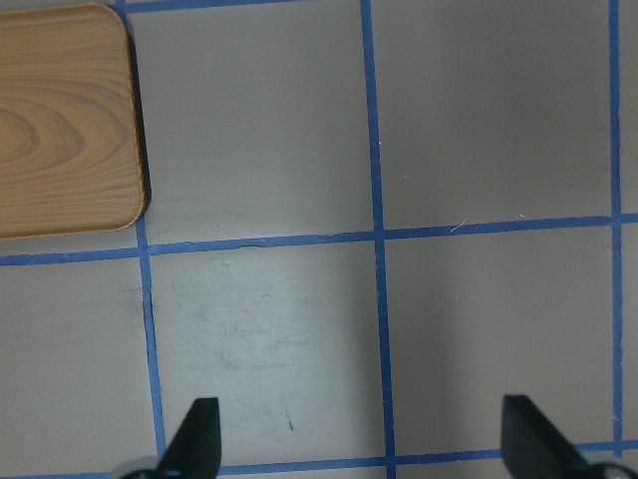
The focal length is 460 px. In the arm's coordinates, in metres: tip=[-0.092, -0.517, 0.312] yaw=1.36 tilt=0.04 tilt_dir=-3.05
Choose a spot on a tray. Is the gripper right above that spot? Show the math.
Tray: pixel (72, 177)
Where the gripper would land: (338, 277)
Error right in the picture ≈ -0.269 m
Error up in the picture ≈ 0.104 m
Picture right, in the arm's axes = (cos(yaw), sin(yaw)) = (cos(1.36), sin(1.36)) = (0.209, 0.978)
Picture up, in the arm's axes = (-sin(yaw), cos(yaw)) = (-0.978, 0.209)
Move = error right × picture right + error up × picture up = -0.269 × (0.209, 0.978) + 0.104 × (-0.978, 0.209) = (-0.158, -0.241) m
Target = tip + move = (-0.092, -0.517) + (-0.158, -0.241) = (-0.250, -0.758) m
Length of the move = √((-0.158)² + (-0.241)²) = 0.288 m
Lined up (within 0.02 m)? 0.288 ≥ 0.02, so no
